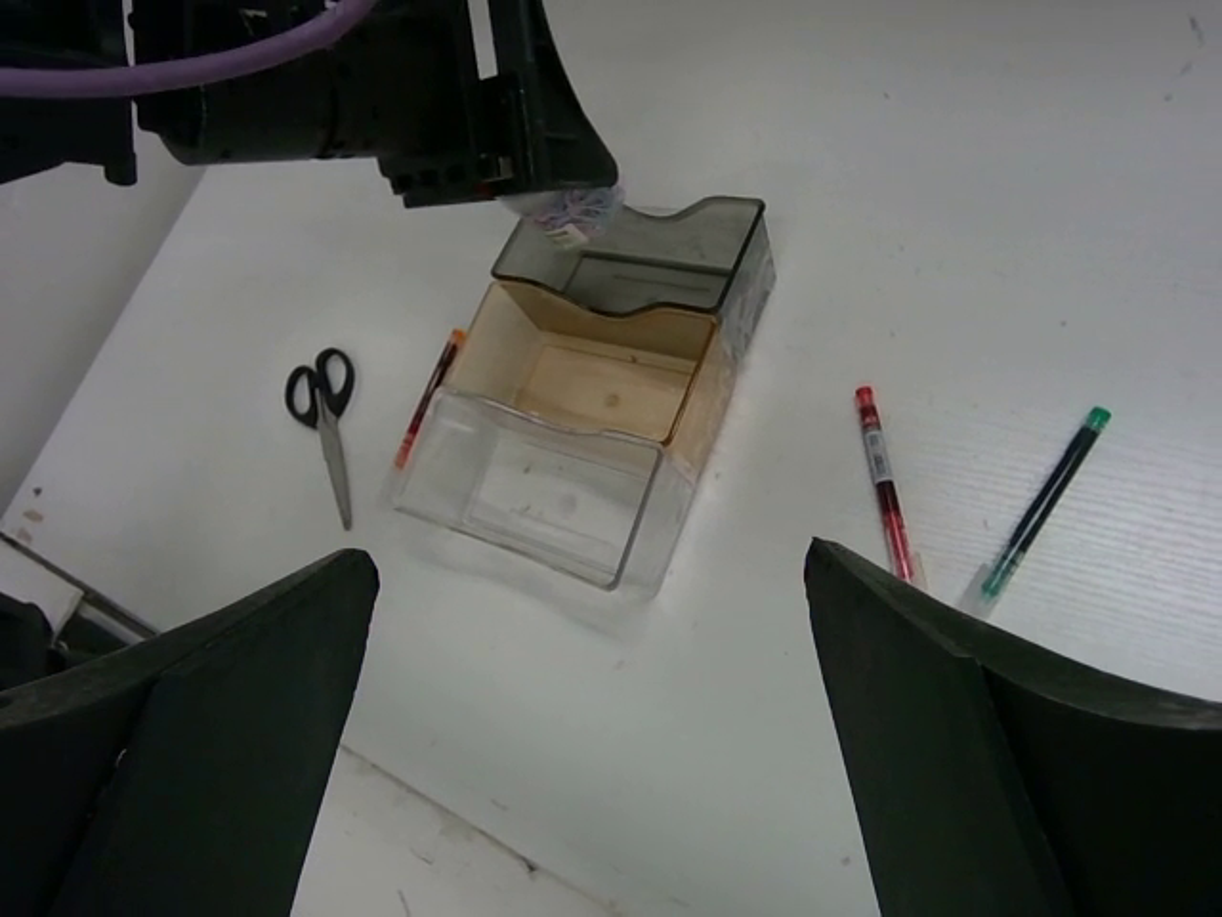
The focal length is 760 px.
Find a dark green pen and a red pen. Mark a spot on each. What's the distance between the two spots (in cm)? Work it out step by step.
Dark green pen: pixel (1041, 507), depth: about 37.4 cm
Red pen: pixel (871, 428), depth: about 41.4 cm
Gap in the image plane: about 8.3 cm
Depth gap = 41.4 - 37.4 = 4.0 cm
Straight-line distance = sqrt(gap in the image plane^2 + depth gap^2) = sqrt(8.3^2 + 4.0^2) = 9.2 cm
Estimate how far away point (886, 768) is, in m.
0.106
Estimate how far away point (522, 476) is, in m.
0.498
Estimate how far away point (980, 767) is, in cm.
7.8
